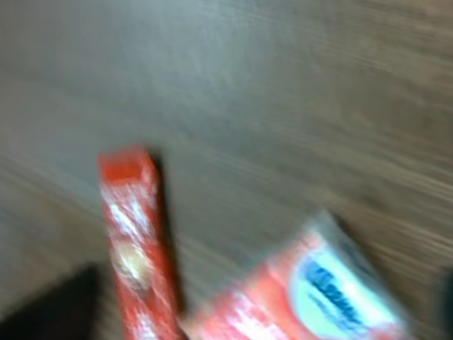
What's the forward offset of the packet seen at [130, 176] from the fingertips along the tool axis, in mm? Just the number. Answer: 94
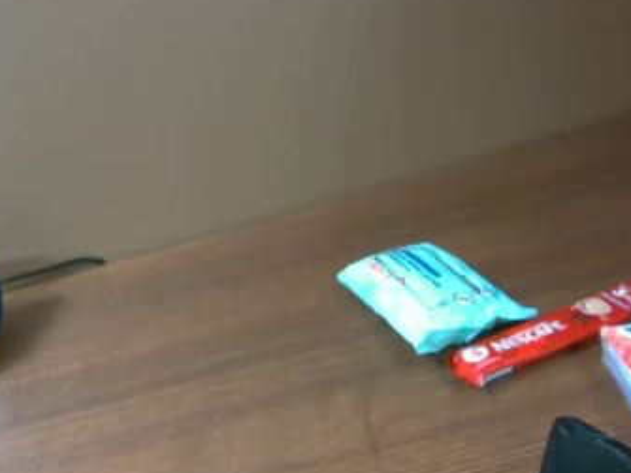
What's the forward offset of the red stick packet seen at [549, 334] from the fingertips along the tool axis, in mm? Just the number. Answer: 226
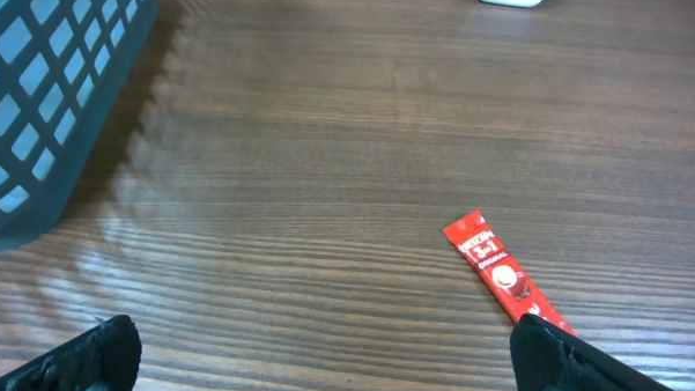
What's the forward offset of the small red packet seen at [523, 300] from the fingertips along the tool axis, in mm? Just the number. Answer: 133
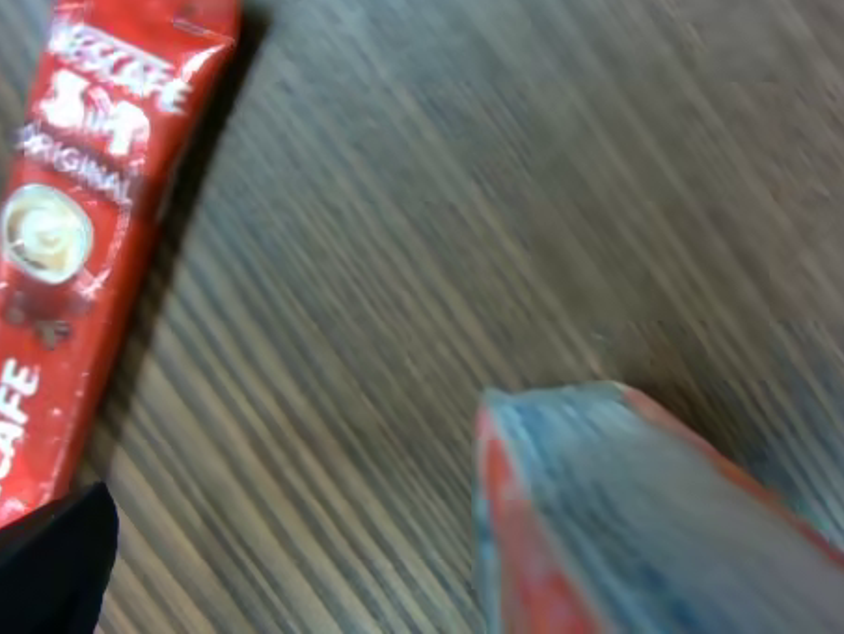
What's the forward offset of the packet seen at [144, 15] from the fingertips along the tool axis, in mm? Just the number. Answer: 36
